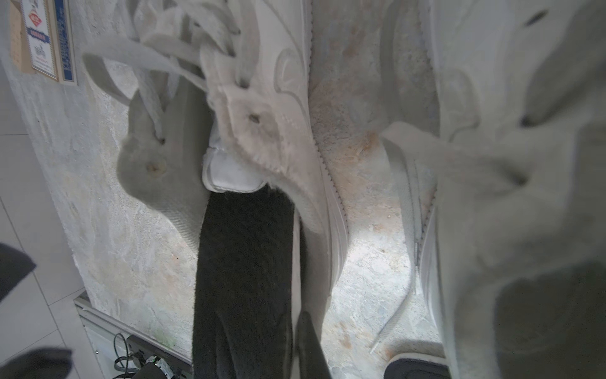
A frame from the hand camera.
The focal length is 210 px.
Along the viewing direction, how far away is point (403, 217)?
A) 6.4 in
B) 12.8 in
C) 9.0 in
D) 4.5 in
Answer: A)
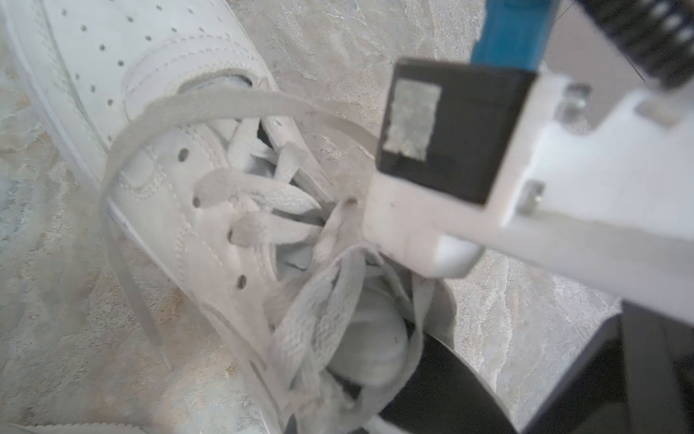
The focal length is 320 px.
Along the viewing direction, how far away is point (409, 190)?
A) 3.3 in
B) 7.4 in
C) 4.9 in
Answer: A)
